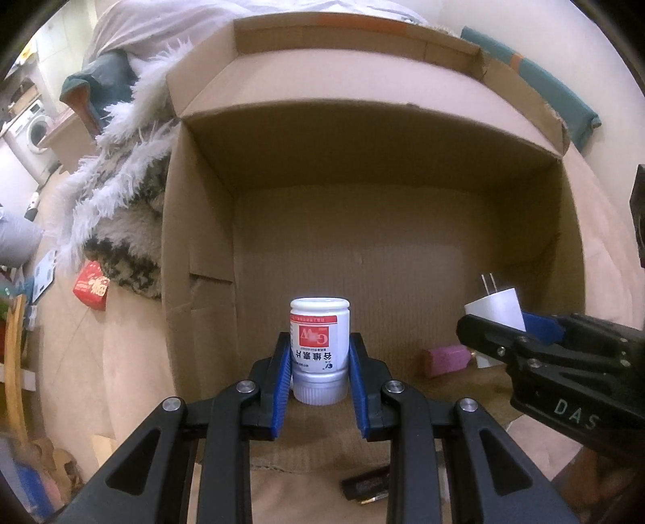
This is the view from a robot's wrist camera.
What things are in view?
Cardboard box, white bottle, charger, pink object, grippers, fluffy fabric, washing machine

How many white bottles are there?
One

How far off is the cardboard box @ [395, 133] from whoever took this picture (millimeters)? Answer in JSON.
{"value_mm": 129}

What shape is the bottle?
The bottle is a short cylinder with a round cap.

